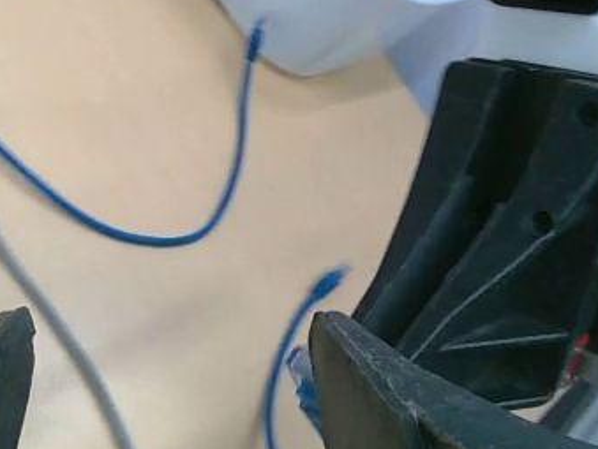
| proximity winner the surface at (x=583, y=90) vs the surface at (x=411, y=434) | The surface at (x=411, y=434) |
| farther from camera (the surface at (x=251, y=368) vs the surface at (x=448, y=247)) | The surface at (x=251, y=368) |
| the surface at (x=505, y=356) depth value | 23 centimetres |
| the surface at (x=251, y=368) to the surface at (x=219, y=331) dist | 3 centimetres |
